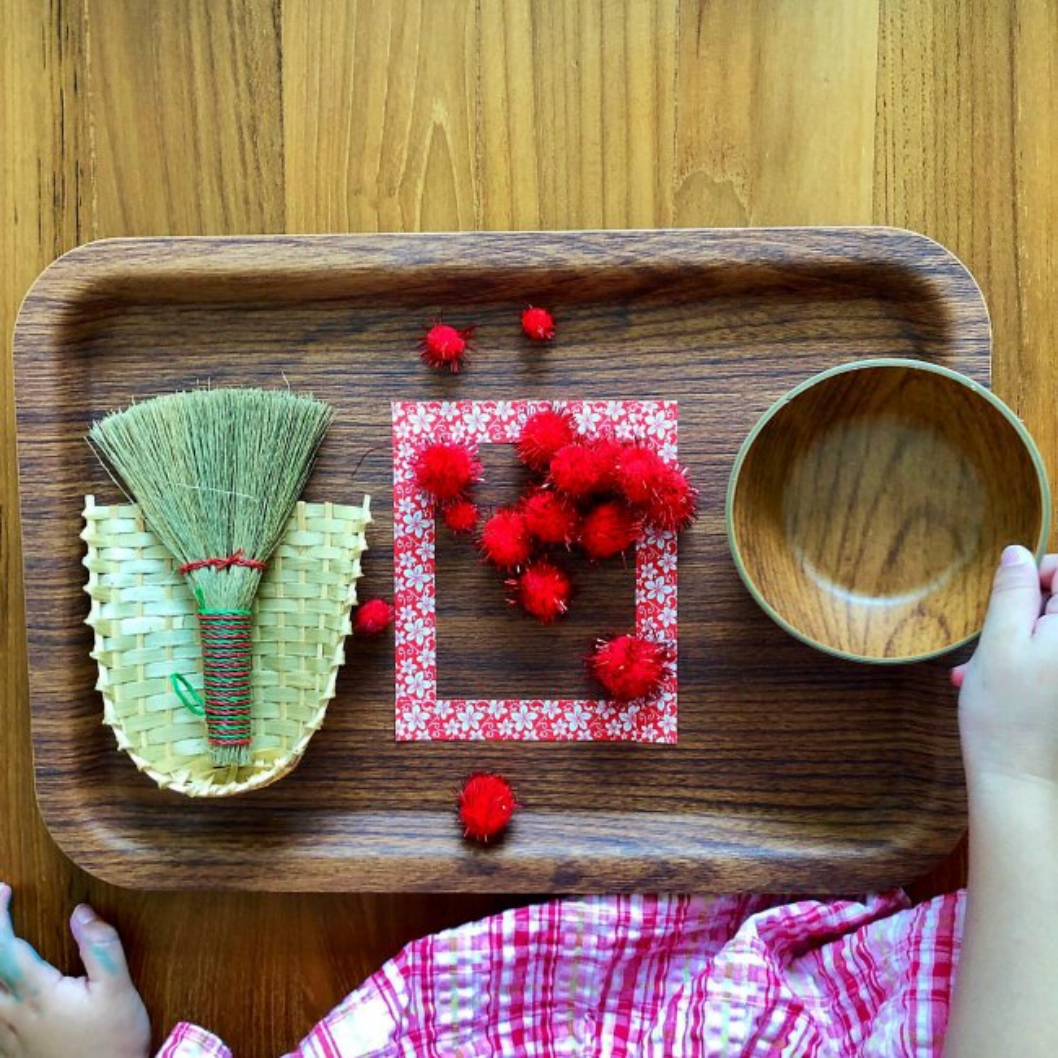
1. If you stretched a string from the wooden tray at 620,332 straight to the wooden bowl at 884,507, how long would it be (centimetres)?
13
2. What distance separates the straw broom at 218,516 from the woven bamboo dustpan at 173,647 (centimetres)?
6
3. What's the distance from my viewpoint to the floral patterned paper (centimetres)?
61
4. How far off is the straw broom from whoever took this picture (centimetres)?
60
5. please estimate depth for the woven bamboo dustpan
(Unit: centimetres)
61
